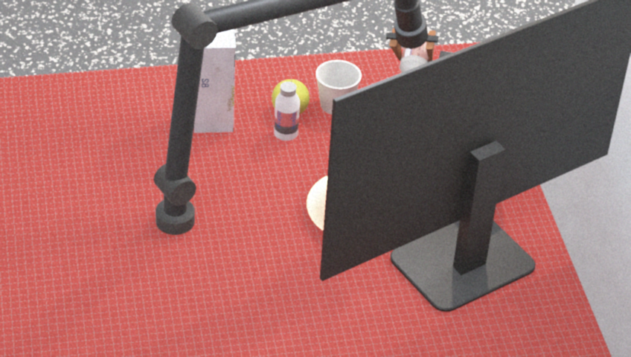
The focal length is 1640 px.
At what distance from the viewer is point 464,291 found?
2.84 m

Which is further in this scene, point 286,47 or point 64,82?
point 286,47

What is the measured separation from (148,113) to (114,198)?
24.8 cm

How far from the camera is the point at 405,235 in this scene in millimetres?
2748

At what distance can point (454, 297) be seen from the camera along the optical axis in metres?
2.83

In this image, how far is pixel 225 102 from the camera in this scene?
3.09 m

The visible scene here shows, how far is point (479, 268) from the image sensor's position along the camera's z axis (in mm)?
2886

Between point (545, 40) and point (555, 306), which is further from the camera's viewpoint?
point (555, 306)

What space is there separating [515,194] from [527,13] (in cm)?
209.8

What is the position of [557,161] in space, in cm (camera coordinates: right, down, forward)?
(42.5, -2.9, 287.9)

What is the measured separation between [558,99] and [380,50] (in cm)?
66.0

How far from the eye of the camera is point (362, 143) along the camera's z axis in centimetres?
252.9

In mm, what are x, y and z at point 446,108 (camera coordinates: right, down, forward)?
(208, -110, 2599)

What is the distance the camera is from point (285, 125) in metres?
3.10

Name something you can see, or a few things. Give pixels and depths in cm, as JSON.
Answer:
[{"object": "cup", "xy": [335, 81], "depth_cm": 321.6}, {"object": "box", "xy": [217, 86], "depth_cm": 306.0}]

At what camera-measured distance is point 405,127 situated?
2.57 meters

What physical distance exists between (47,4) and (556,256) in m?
2.31

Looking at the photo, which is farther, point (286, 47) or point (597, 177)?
point (286, 47)
